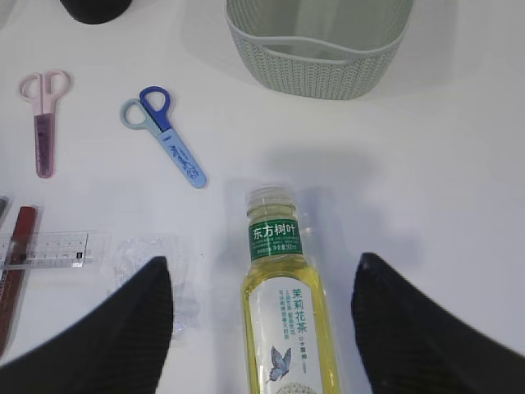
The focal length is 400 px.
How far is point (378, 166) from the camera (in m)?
0.369
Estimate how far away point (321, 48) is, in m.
0.304
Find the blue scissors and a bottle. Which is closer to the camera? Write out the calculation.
Blue scissors: at (157, 123), depth ≈ 39.7 cm
Bottle: at (290, 355), depth ≈ 26.0 cm
Compare the depths: 26.0 < 39.7
Closer: bottle
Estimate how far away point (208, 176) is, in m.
0.379
